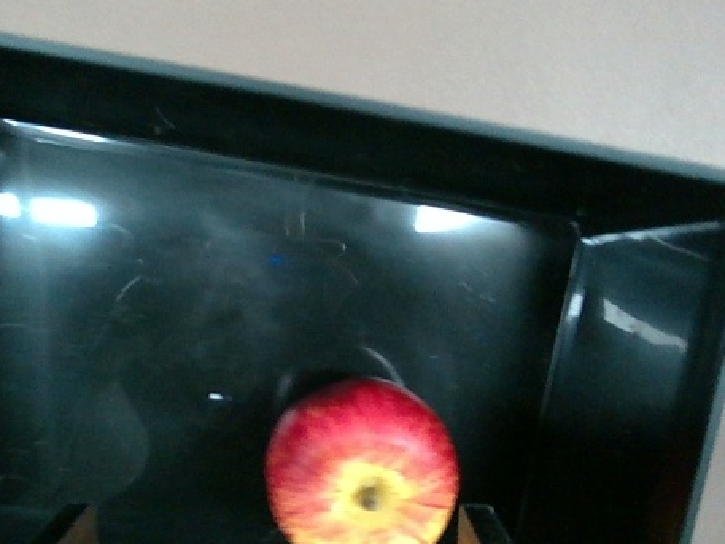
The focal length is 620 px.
Prompt: Point to the little red-yellow apple, then give the depth in cm. Return JSON.
Response: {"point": [361, 476], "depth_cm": 21.9}

